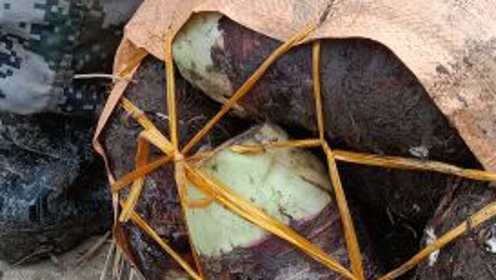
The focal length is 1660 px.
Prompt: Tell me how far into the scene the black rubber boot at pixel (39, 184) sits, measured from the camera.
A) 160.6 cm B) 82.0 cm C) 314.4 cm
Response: A

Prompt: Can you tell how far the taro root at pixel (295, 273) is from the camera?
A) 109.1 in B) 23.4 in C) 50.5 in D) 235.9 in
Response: C

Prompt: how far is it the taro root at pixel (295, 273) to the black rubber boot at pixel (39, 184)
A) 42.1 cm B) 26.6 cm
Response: A

